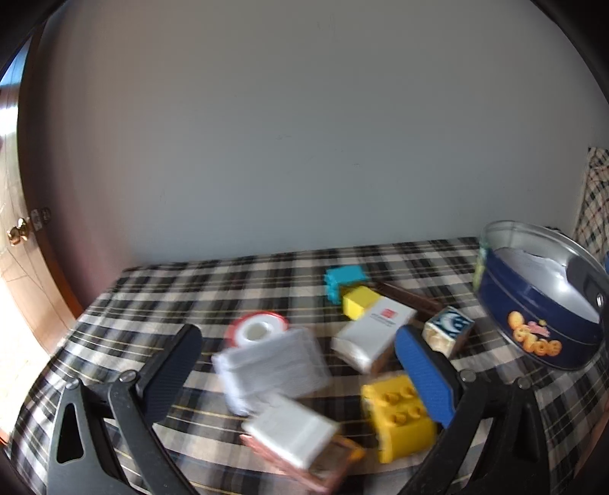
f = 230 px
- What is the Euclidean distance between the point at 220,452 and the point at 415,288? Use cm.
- Close to 28.7 centimetres.
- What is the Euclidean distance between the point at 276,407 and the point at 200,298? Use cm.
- Close to 24.4 centimetres.
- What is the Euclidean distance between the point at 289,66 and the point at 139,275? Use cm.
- Close to 50.2 centimetres.
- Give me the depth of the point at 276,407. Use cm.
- 13.0 centimetres or so.
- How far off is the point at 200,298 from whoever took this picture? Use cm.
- It's about 33.0 centimetres away.
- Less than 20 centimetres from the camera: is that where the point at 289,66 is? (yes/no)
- no
